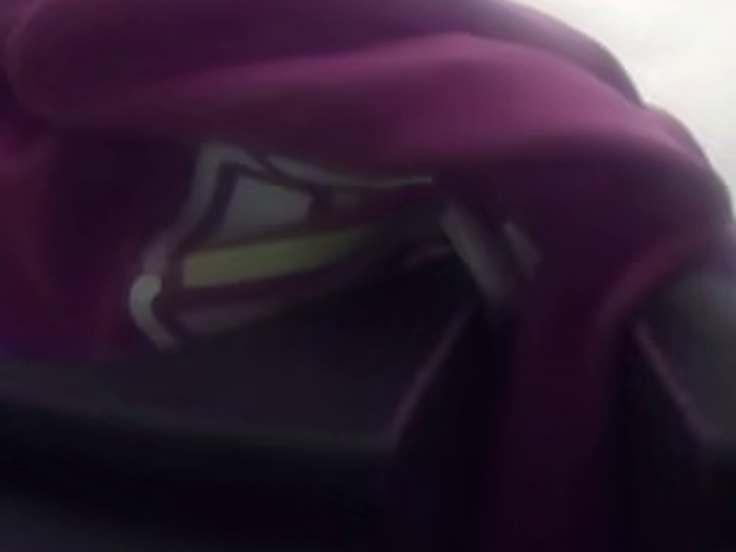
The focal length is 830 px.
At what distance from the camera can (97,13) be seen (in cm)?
9.8

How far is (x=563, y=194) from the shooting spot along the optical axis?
8.4 centimetres

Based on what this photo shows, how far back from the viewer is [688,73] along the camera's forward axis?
507 mm

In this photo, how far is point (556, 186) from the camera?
0.084 metres

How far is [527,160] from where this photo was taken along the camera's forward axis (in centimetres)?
8.4

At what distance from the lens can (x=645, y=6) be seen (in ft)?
1.537

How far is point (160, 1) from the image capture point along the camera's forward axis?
9.7 cm

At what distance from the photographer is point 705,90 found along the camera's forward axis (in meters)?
0.517

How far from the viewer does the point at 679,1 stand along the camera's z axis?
460 millimetres
